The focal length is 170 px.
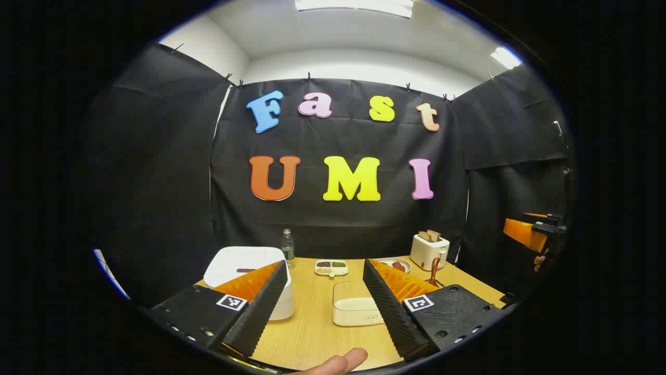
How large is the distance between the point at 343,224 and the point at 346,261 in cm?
23.6

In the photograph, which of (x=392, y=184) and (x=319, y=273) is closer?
(x=319, y=273)

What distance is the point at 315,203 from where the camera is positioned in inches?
35.65

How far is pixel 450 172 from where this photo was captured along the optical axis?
33.06 inches

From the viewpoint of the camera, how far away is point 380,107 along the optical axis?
0.92 meters

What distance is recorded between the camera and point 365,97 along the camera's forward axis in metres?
0.92

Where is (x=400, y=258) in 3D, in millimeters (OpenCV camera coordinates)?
(358, 410, 759)

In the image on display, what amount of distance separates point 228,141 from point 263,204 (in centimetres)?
50.4

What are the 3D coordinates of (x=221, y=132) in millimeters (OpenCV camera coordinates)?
(-710, -419, 833)

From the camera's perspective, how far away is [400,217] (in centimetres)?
90.5

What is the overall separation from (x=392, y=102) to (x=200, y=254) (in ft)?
5.31

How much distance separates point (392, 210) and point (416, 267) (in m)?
0.40

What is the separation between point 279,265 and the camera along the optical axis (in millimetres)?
123

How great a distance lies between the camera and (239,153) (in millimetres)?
872

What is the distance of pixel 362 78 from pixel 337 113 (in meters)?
0.43

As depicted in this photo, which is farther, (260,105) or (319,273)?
(260,105)

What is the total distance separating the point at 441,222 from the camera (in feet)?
2.70

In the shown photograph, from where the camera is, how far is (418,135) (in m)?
0.91

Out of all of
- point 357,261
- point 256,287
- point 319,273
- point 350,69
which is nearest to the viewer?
point 256,287

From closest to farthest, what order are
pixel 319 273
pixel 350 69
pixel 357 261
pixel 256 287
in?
pixel 256 287 < pixel 319 273 < pixel 357 261 < pixel 350 69

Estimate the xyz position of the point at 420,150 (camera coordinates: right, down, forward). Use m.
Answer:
(0.551, -0.280, 0.910)

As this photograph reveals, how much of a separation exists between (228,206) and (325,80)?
1.12 metres

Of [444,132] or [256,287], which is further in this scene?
[444,132]
